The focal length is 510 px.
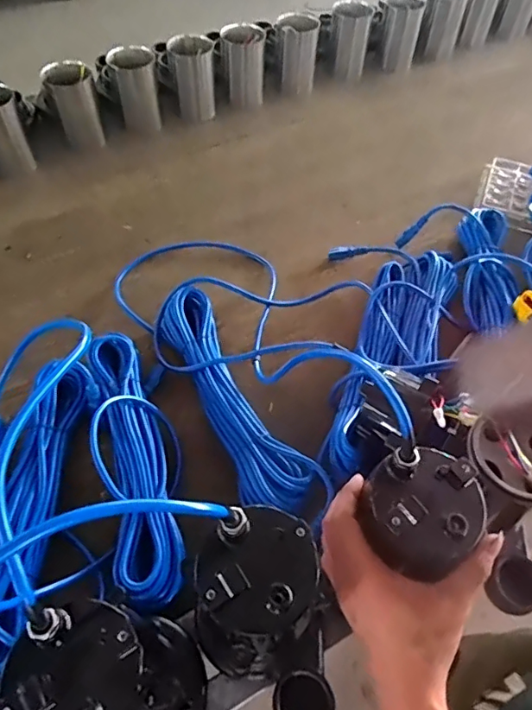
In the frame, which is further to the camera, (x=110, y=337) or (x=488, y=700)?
(x=110, y=337)

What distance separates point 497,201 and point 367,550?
78.1 centimetres

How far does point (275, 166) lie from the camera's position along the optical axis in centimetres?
103.4

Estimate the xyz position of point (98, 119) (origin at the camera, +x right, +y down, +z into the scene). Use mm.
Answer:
(-329, -461, 1005)

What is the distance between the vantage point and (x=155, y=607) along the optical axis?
1.678ft

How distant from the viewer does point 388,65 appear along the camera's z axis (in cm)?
123.4

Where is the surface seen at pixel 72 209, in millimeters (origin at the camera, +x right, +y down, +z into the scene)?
(-343, -257, 908)

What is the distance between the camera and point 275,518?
1.225ft

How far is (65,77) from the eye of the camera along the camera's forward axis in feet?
3.122

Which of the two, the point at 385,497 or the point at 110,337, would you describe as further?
the point at 110,337

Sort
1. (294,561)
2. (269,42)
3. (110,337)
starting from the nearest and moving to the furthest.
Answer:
(294,561) < (110,337) < (269,42)

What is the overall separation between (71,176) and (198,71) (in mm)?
330

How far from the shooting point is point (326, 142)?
3.581 ft

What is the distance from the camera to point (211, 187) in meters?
0.942

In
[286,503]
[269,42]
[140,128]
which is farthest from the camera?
[269,42]

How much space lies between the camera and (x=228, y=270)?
833mm

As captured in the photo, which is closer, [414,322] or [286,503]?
[286,503]

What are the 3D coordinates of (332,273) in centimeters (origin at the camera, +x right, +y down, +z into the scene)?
(10.8, -13.3, 84.0)

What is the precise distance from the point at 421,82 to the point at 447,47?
0.447 ft

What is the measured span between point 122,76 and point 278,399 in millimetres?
724

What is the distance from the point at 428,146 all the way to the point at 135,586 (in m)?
1.034

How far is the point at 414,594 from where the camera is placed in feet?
1.201

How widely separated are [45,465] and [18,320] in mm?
290
